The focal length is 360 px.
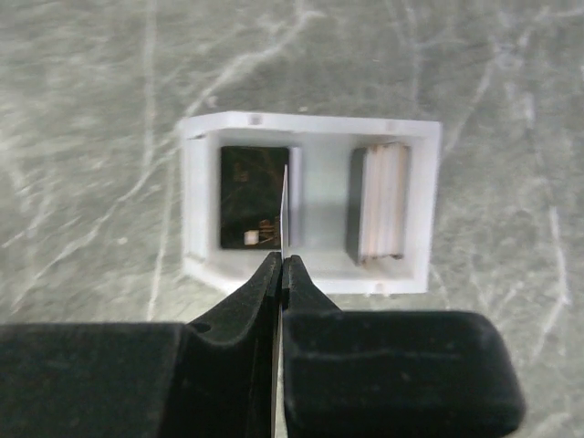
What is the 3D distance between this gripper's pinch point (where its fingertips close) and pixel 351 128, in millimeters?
122

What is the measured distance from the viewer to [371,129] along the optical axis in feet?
0.781

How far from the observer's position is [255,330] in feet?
0.233

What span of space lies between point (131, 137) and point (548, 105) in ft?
1.217

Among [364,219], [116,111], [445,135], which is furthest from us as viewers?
[445,135]

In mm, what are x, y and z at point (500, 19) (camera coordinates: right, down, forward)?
(176, -172, 310)

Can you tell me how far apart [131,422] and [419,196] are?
26.2 cm

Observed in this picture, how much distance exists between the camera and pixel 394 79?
309 millimetres

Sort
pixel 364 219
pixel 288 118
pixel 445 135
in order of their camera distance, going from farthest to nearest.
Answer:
pixel 445 135 → pixel 364 219 → pixel 288 118

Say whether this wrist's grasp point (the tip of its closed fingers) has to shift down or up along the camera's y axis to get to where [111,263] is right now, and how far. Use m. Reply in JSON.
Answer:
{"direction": "down", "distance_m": 0.024}

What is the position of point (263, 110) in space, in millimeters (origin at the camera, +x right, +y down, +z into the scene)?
(-30, -89, 303)

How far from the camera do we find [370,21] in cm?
30.0

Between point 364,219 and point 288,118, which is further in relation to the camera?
point 364,219

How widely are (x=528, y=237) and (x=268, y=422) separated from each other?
1.145ft

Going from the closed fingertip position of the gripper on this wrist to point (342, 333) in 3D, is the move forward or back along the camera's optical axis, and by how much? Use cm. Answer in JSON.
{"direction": "back", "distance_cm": 11.6}

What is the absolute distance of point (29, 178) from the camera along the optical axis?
0.293 m

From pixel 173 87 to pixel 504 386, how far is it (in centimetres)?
31.3

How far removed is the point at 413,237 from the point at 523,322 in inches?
7.49

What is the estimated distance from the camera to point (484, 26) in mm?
310

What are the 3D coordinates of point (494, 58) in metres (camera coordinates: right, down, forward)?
(0.173, -0.139, 0.314)

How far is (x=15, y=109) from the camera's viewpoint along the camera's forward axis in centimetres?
28.4

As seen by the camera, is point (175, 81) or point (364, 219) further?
point (175, 81)

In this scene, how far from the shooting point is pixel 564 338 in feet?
1.193

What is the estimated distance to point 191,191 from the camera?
298 millimetres

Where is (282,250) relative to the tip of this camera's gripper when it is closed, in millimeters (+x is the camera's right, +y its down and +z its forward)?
(-11, 12, 158)

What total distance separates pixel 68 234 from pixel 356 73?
28.0cm

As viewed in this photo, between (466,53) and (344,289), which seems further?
(466,53)
